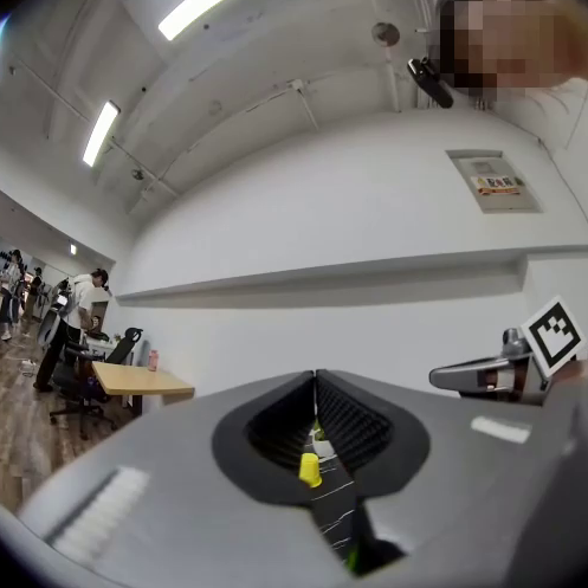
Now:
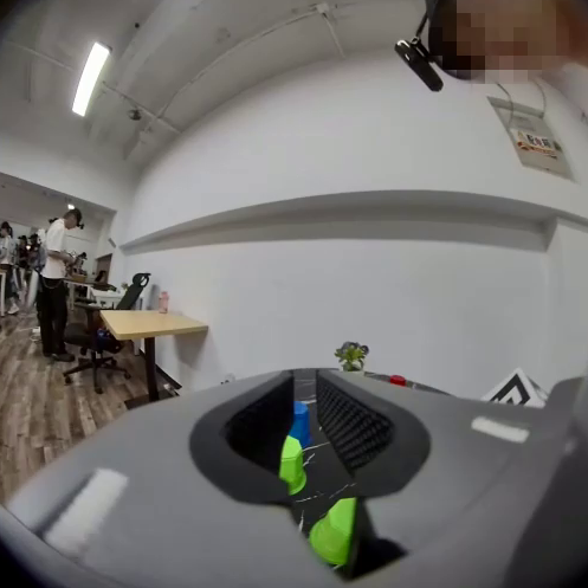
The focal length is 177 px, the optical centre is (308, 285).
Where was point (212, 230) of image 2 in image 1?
[203, 294]
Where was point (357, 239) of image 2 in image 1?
[332, 308]
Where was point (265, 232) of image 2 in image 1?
[250, 300]
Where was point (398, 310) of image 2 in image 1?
[374, 375]
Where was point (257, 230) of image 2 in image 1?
[242, 298]
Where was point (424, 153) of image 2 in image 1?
[387, 222]
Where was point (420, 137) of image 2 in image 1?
[383, 207]
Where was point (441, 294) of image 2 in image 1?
[416, 354]
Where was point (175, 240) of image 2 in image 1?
[169, 300]
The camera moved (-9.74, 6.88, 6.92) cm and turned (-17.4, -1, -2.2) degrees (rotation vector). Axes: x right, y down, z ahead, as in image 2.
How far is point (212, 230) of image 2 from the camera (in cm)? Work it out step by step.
Match in image 1: (203, 294)
Lens distortion: too large to triangulate
Depth by eye ≈ 126.4 cm
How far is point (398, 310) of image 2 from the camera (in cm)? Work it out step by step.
Match in image 1: (374, 375)
Lens distortion: too large to triangulate
Depth by eye ≈ 72.5 cm
